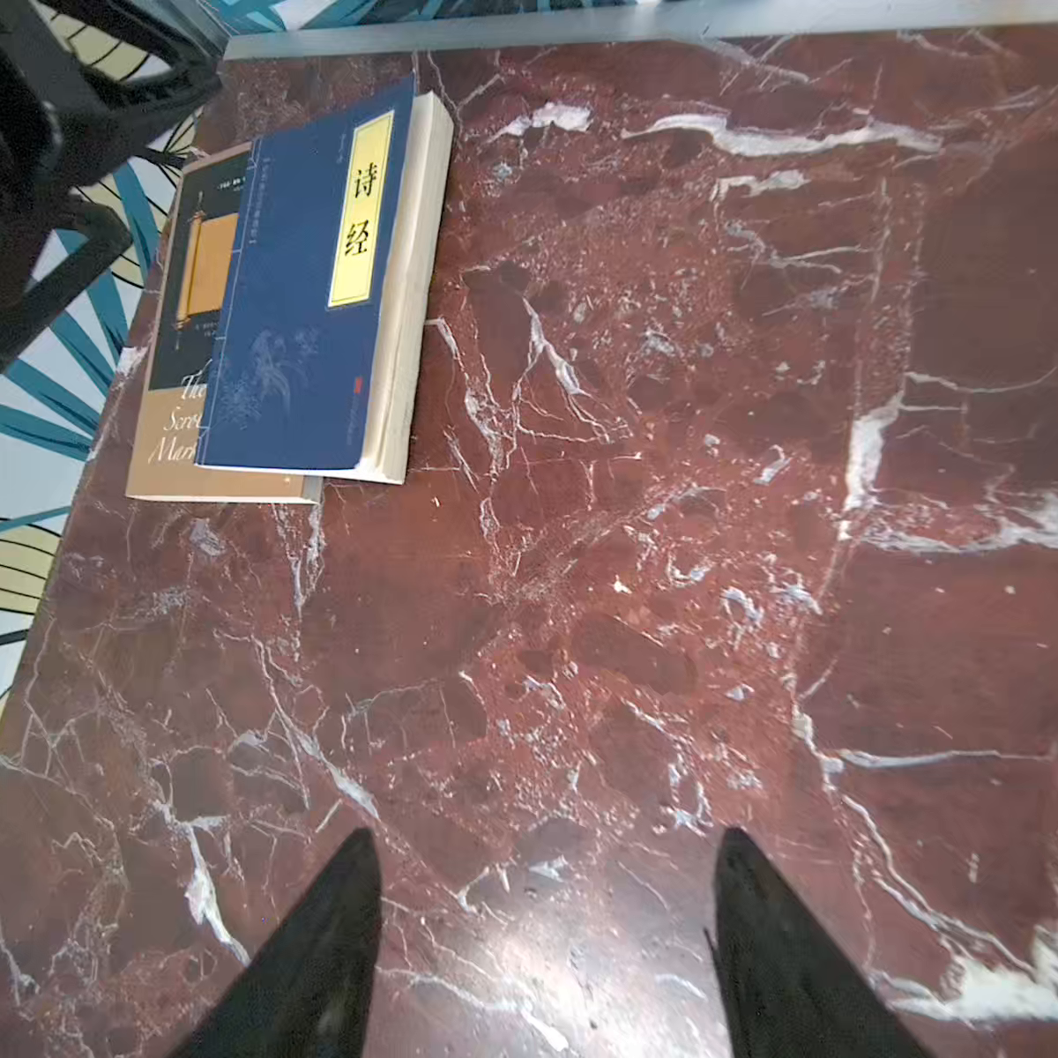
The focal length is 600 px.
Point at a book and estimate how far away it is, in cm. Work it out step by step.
Pixel: (324, 306)
Endpoints: (299, 473), (350, 107)
Size in pixels = sqrt((350 - 299)^2 + (473 - 107)^2) = 370 px
Actual size ≈ 18.4 cm
Depth = focal length * actual size / size in pixels = 600 * 18.4 / 370 = 29.8 cm
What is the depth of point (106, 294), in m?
0.460
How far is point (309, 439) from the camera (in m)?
0.295
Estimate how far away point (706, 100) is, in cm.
26.7
